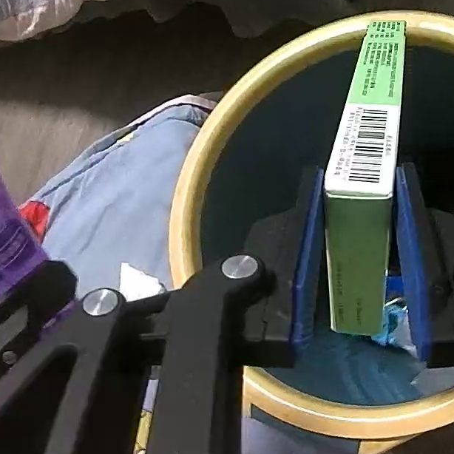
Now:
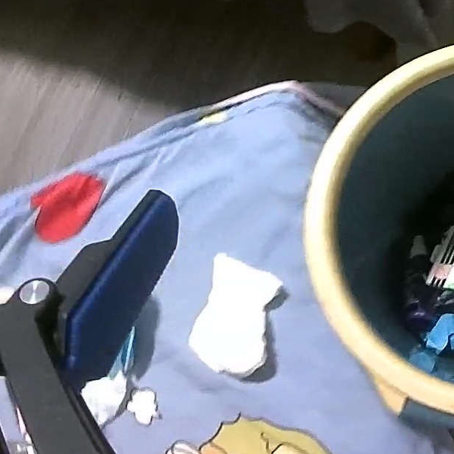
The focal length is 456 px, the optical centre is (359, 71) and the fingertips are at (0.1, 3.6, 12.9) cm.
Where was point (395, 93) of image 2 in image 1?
[253, 91]
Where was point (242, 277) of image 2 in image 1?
[139, 283]
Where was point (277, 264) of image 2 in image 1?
[164, 269]
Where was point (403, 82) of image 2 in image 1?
[260, 78]
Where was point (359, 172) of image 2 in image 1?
[230, 175]
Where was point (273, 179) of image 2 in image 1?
[160, 190]
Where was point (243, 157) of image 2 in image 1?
[142, 171]
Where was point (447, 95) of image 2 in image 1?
[318, 84]
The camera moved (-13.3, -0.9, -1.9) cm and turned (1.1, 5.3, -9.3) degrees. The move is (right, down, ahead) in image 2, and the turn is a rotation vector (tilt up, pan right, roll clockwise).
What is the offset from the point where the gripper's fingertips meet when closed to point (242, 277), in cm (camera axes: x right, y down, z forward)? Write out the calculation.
Match in image 1: (139, 283)
Lens distortion: too large to triangulate
Estimated depth ≈ 28.0 cm
Right of the camera ≈ -7.9 cm
Down from the camera ≈ 14.0 cm
From the fingertips = (right, down, depth) − fingertips = (-7.9, 14.0, 28.0) − (0.1, 3.6, 12.9) = (-8.0, 10.4, 15.1) cm
Between the fingers? no
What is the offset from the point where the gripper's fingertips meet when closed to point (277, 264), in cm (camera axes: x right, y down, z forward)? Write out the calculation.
Match in image 1: (164, 269)
Lens distortion: too large to triangulate
Estimated depth ≈ 28.7 cm
Right of the camera ≈ -5.5 cm
Down from the camera ≈ 13.1 cm
From the fingertips = (right, down, depth) − fingertips = (-5.5, 13.1, 28.7) − (0.1, 3.6, 12.9) = (-5.6, 9.5, 15.8) cm
Between the fingers? no
